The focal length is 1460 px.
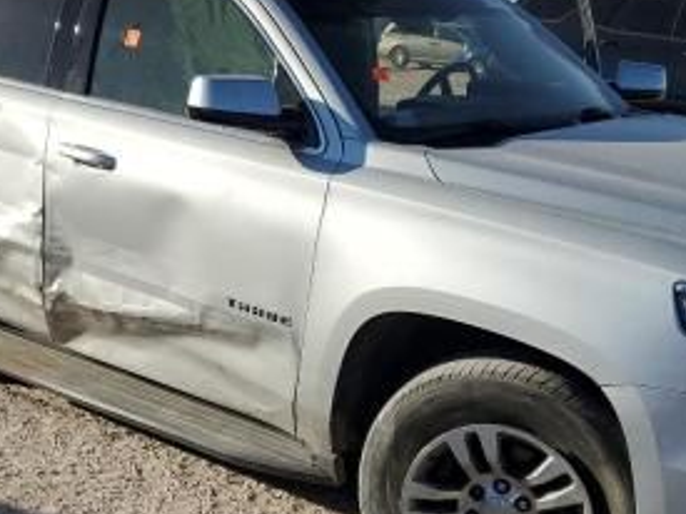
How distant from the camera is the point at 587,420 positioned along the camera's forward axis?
3.78m

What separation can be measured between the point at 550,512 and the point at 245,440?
3.51 ft

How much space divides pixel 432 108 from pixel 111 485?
168 cm

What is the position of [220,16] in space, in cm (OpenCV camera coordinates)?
(-40, -79, 481)

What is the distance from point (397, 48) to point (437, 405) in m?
1.37

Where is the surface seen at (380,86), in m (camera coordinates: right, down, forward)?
(0.12, -0.54, 4.64)

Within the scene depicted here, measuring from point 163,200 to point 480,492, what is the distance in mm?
1404

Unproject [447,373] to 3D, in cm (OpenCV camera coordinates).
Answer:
(29, 32, 406)

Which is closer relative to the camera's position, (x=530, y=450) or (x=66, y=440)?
(x=530, y=450)

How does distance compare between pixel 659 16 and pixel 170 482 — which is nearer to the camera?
pixel 170 482

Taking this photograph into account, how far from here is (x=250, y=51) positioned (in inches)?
184

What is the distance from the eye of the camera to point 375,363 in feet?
14.2

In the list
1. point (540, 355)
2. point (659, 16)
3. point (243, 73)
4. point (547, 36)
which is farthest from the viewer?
point (659, 16)

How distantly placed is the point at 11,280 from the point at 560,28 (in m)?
10.7

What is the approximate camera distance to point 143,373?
491cm

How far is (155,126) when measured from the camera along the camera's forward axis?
4.81 m

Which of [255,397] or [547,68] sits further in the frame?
[547,68]

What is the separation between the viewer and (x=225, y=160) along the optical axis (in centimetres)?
458

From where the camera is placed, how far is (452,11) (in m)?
5.29

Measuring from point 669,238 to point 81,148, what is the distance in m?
2.11

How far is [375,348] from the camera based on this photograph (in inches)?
168

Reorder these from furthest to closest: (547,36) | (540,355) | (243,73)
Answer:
(547,36)
(243,73)
(540,355)

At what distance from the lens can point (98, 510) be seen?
15.6 ft
